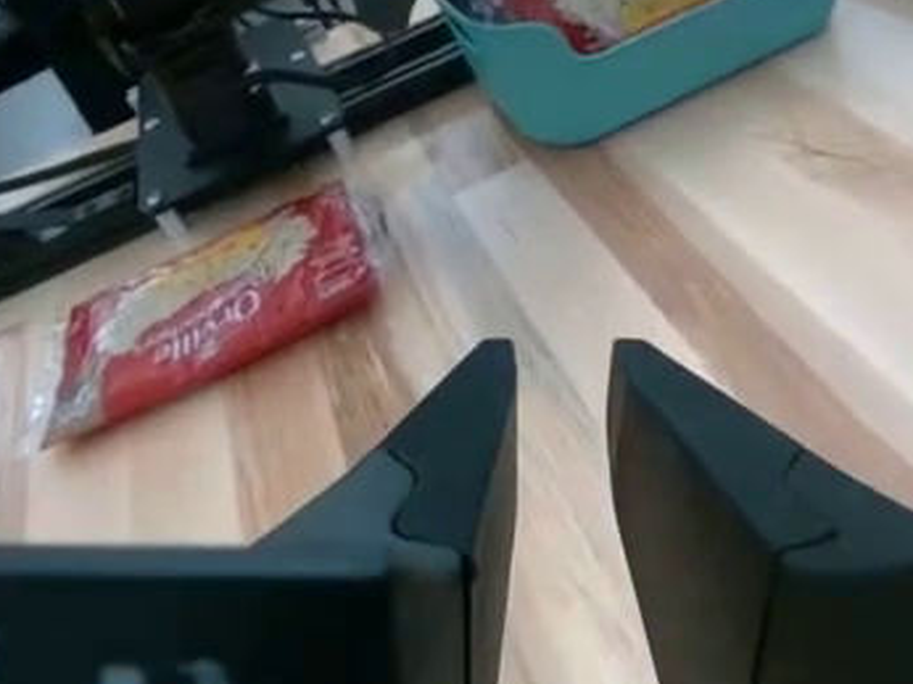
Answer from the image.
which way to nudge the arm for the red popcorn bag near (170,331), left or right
left
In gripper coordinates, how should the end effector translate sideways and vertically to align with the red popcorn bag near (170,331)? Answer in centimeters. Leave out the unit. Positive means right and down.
(-15.5, 12.4)
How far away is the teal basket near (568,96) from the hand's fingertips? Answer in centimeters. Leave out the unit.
31.0
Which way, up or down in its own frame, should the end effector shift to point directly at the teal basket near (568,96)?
down
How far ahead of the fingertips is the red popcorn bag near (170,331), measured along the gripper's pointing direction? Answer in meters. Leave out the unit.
0.254
